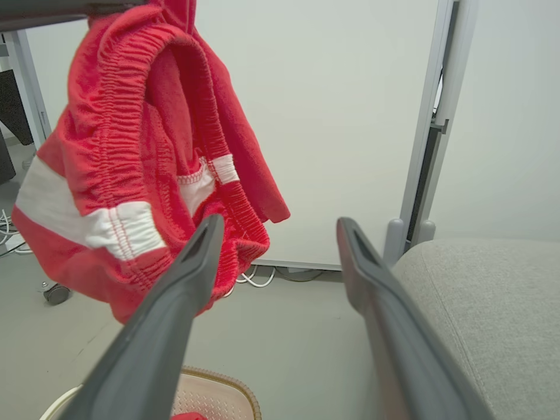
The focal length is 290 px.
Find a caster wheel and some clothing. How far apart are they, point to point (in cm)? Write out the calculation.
Caster wheel: at (58, 293), depth ≈ 79.5 cm
Clothing: at (173, 116), depth ≈ 15.1 cm
Gap across the image ≈ 64.3 cm
Depth gap = 79.5 - 15.1 = 64.4 cm
Total distance = √(gap across the image² + depth gap²) = √(64.3² + 64.4²) = 91.0 cm
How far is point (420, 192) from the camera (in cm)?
73.8
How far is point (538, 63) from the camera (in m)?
0.56
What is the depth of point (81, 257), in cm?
12.5
